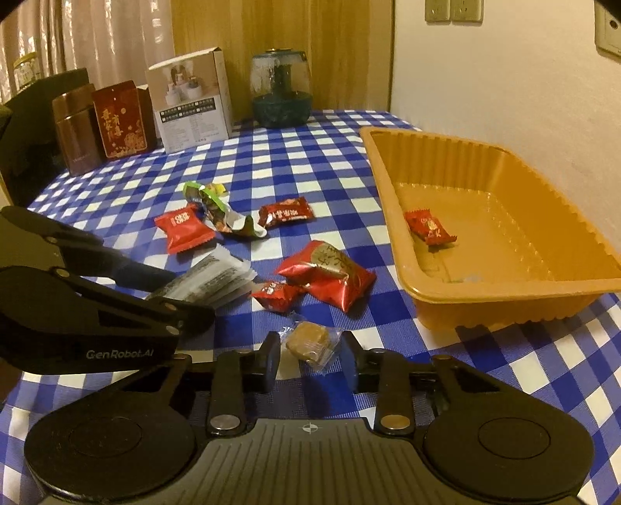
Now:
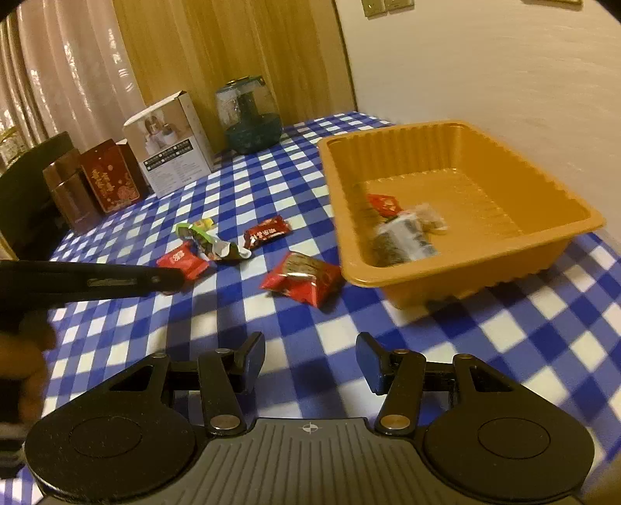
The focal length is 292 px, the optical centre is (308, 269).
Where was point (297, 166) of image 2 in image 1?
[324, 151]
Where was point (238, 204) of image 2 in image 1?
[254, 176]
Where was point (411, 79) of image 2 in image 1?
[458, 93]
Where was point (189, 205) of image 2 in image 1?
[200, 166]
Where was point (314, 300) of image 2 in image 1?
[342, 302]
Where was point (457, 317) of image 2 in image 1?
[487, 349]
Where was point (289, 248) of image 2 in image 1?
[311, 236]
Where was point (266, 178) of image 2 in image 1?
[289, 156]
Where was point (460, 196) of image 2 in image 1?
[494, 222]
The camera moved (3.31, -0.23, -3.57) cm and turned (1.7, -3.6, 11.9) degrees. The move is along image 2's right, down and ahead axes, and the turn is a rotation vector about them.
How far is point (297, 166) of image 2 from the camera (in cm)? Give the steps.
Match in image 1: (324, 151)
Lens distortion: too large to triangulate
Depth ≈ 47.2 cm
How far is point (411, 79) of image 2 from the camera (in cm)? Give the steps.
Match in image 1: (458, 93)
Lens distortion: too large to triangulate
Depth ≈ 42.6 cm
